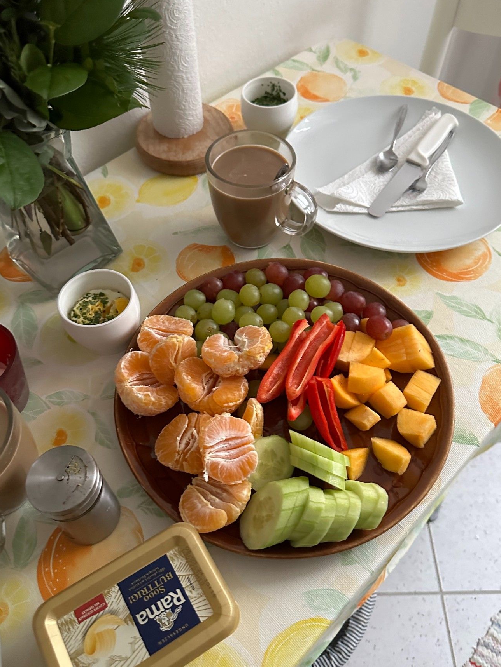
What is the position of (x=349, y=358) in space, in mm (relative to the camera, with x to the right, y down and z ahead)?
(135, 34, 728)

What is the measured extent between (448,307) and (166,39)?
2.02 feet

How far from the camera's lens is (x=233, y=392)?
0.67m

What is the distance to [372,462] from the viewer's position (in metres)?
0.66

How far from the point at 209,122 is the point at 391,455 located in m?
0.74

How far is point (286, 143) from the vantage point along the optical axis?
0.87 meters

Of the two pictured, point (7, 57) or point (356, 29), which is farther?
point (356, 29)

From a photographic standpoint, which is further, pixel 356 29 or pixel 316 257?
pixel 356 29

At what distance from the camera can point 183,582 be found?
505 millimetres

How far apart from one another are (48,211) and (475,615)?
1289 millimetres

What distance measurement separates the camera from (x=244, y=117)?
1020mm

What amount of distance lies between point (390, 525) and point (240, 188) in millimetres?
508

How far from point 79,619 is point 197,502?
16 cm

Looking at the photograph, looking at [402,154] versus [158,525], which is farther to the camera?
[402,154]

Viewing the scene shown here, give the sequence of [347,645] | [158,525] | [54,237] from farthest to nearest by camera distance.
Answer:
[347,645], [54,237], [158,525]

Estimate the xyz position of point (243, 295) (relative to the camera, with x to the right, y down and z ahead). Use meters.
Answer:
(-0.01, -0.06, 0.79)

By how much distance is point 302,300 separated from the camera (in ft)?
2.55

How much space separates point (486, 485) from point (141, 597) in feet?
3.95

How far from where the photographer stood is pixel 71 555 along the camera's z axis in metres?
0.62

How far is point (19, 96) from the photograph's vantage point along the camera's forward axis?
0.58 metres

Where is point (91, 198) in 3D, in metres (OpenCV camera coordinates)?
(-0.23, -0.20, 0.79)

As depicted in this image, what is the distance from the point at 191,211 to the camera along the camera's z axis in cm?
97

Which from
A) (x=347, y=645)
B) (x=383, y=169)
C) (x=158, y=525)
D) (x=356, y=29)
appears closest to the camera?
(x=158, y=525)
